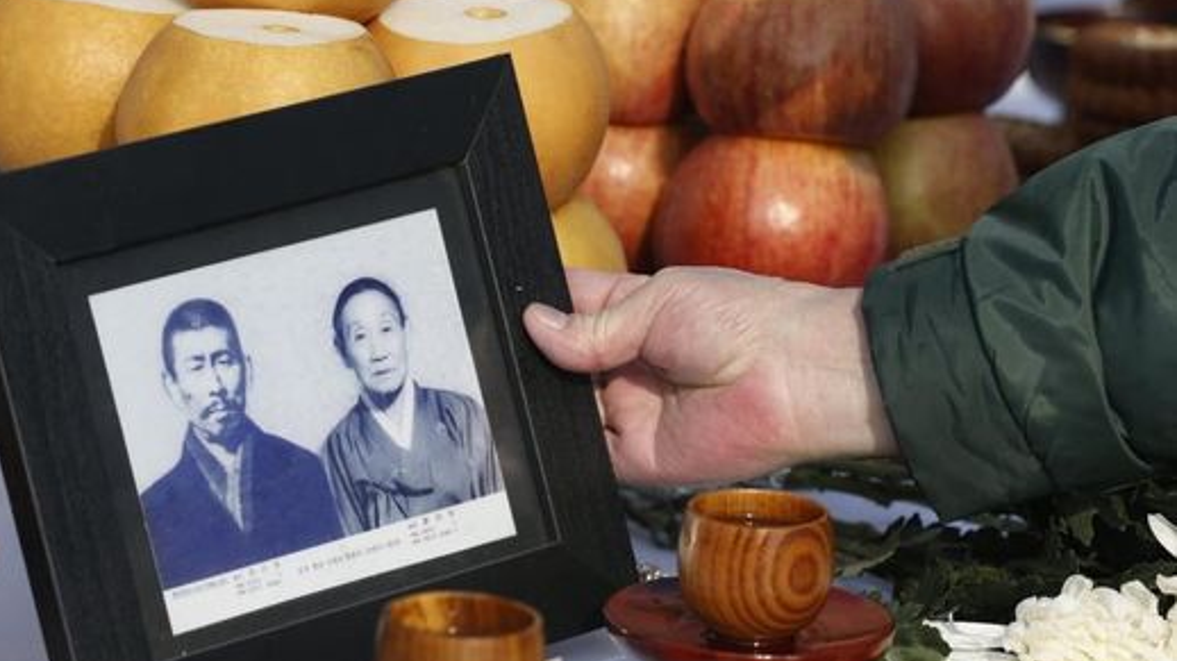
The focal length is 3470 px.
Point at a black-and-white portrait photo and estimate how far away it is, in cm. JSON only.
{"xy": [301, 416], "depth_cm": 141.7}
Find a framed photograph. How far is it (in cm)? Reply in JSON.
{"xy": [276, 407], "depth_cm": 141.1}
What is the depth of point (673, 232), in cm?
189.5
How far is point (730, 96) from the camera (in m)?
1.877
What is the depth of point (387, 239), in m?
1.455
